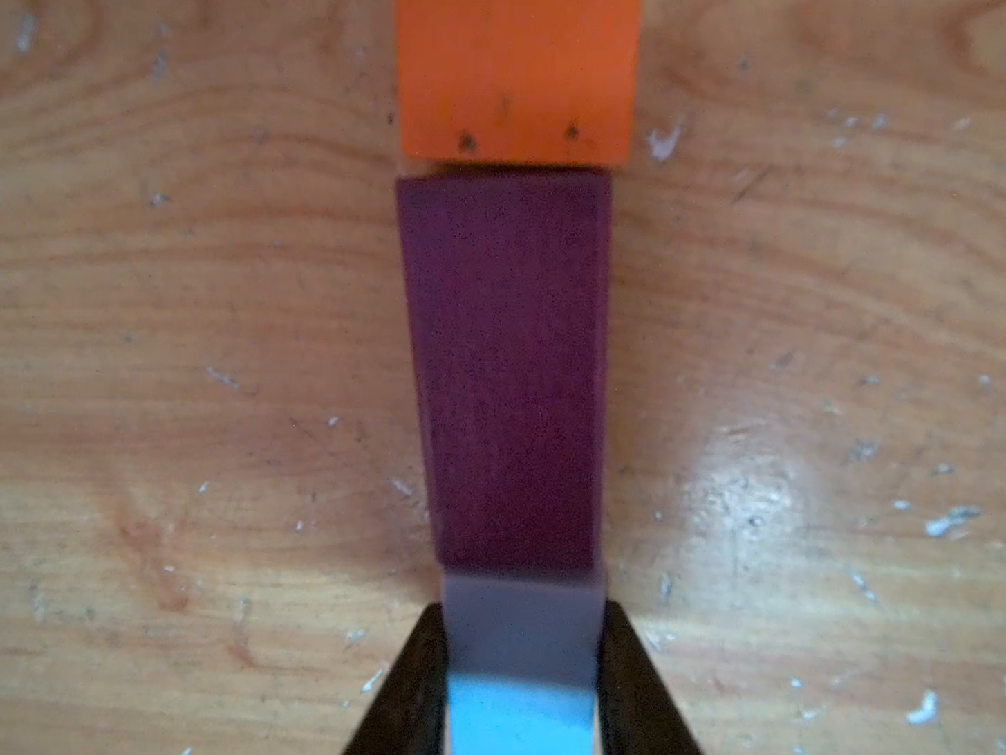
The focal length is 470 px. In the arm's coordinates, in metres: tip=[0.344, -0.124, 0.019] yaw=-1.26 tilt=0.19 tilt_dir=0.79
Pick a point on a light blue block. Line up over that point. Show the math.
Light blue block: pixel (518, 724)
Going straight down, the gripper lands at: (522, 626)
Error right in the picture ≈ -0.001 m
Error up in the picture ≈ -0.011 m
Picture right, in the arm's axes = (cos(yaw), sin(yaw)) = (cos(-1.26), sin(-1.26)) = (0.306, -0.952)
Picture up, in the arm's axes = (-sin(yaw), cos(yaw)) = (0.952, 0.306)
Move = error right × picture right + error up × picture up = -0.001 × (0.306, -0.952) + (-0.011) × (0.952, 0.306) = (-0.011, -0.002) m
Target = tip + move = (0.344, -0.124) + (-0.011, -0.002) = (0.333, -0.126) m
Distance to move = √((-0.011)² + (-0.002)²) = 0.011 m
Lined up before moving (within 0.02 m)? 0.011 < 0.02, so yes
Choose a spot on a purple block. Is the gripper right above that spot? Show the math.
Purple block: pixel (511, 364)
Going straight down, the gripper lands at: (522, 626)
Error right in the picture ≈ -0.001 m
Error up in the picture ≈ 0.056 m
Picture right, in the arm's axes = (cos(yaw), sin(yaw)) = (cos(-1.26), sin(-1.26)) = (0.306, -0.952)
Picture up, in the arm's axes = (-sin(yaw), cos(yaw)) = (0.952, 0.306)
Move = error right × picture right + error up × picture up = -0.001 × (0.306, -0.952) + 0.056 × (0.952, 0.306) = (0.053, 0.018) m
Target = tip + move = (0.344, -0.124) + (0.053, 0.018) = (0.397, -0.106) m
Distance to move = √(0.053² + 0.018²) = 0.056 m
Lined up (within 0.02 m)? 0.056 ≥ 0.02, so no
